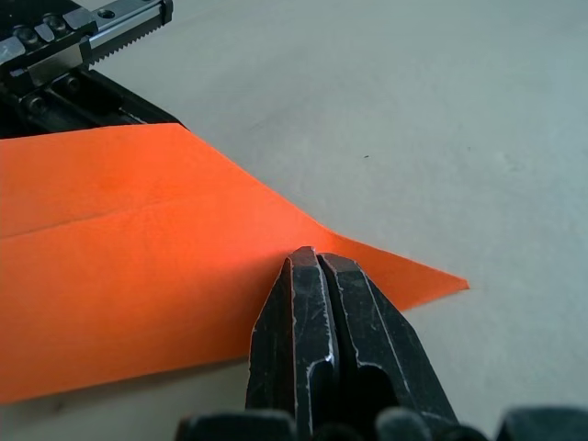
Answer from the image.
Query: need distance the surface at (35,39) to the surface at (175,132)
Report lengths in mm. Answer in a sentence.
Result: The surface at (175,132) lies at a distance from the surface at (35,39) of about 50 mm.
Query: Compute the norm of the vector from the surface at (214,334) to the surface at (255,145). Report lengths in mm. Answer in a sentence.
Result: The real-world distance between the surface at (214,334) and the surface at (255,145) is approximately 85 mm.
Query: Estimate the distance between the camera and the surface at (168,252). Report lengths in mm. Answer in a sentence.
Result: The distance from the camera to the surface at (168,252) comes out to 103 mm.
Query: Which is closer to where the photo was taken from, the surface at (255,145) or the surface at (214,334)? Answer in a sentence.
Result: The surface at (255,145) and the surface at (214,334) differ in depth, and the closer of them is the surface at (214,334).
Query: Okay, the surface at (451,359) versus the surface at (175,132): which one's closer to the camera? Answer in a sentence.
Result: Comparing how far the surface at (451,359) and the surface at (175,132) are from the camera, the nearer is the surface at (451,359).
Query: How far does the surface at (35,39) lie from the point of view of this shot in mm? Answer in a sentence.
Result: The camera sees the surface at (35,39) at a depth of 109 mm.
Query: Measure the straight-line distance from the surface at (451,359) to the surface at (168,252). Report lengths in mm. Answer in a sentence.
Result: As the crow flies, the surface at (451,359) to the surface at (168,252) is 82 mm.
